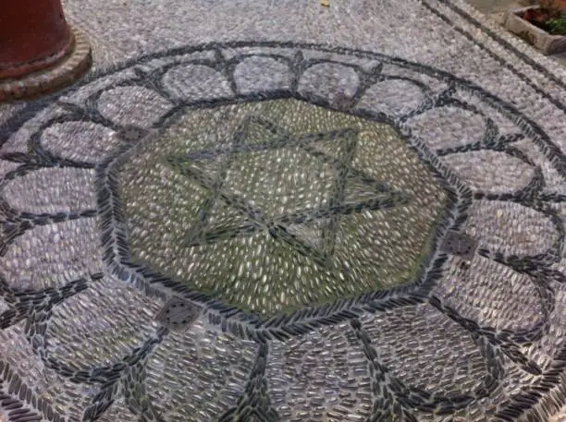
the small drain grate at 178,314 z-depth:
2.93m
